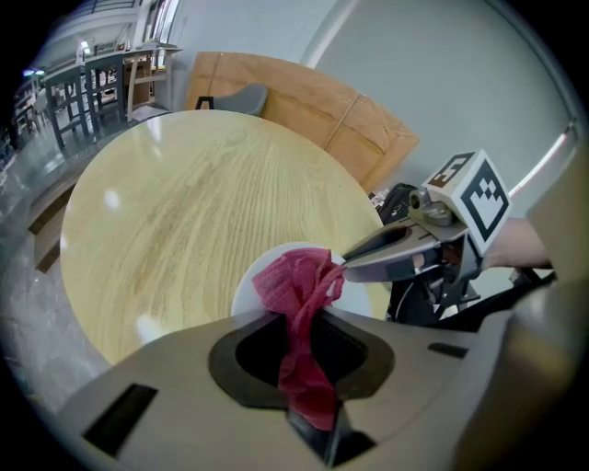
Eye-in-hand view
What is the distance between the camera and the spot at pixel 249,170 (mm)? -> 200 mm or so.
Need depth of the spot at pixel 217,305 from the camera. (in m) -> Looks like 0.097 m.
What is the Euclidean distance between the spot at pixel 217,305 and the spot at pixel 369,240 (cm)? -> Approximately 18.3 cm.
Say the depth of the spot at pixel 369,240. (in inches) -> Close to 6.7 in.
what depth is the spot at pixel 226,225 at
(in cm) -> Maybe 13.9 cm.
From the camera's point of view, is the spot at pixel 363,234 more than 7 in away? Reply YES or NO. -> YES
